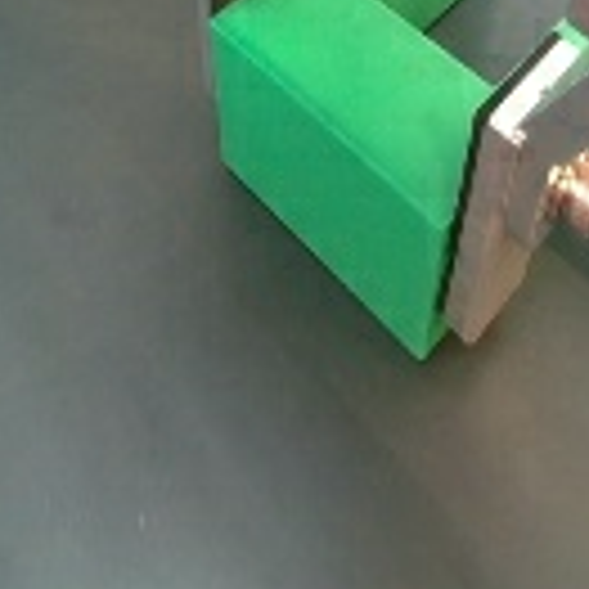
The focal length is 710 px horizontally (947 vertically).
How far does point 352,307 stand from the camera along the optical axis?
0.147m

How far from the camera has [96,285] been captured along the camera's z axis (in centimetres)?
15.1

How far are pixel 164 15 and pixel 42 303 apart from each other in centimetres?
7.7

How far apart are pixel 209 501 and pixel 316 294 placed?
0.041 m

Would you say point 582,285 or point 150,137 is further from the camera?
point 150,137

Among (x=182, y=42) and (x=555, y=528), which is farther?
(x=182, y=42)

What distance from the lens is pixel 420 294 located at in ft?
0.456

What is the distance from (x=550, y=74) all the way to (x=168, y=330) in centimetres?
8.2

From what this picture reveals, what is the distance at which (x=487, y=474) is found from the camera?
0.424 feet

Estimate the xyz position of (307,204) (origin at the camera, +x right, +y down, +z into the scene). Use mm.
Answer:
(3, -15, 154)

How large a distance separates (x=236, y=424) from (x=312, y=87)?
0.053 meters

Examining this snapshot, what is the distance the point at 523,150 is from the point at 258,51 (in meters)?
0.062

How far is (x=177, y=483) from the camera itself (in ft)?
0.425

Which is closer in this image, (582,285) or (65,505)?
(65,505)

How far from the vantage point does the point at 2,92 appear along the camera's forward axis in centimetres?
18.1

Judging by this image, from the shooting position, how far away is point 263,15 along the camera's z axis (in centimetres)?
15.5

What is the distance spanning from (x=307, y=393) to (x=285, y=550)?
25mm

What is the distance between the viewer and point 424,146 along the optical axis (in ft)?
0.450

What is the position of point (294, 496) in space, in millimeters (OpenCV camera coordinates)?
(0, 28, 128)

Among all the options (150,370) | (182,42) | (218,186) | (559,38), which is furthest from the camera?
(182,42)

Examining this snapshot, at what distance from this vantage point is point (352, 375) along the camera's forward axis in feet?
0.459

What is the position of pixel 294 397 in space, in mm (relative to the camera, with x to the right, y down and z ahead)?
(0, 15, 138)

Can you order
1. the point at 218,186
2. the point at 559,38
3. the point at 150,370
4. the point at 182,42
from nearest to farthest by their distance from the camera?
1. the point at 559,38
2. the point at 150,370
3. the point at 218,186
4. the point at 182,42
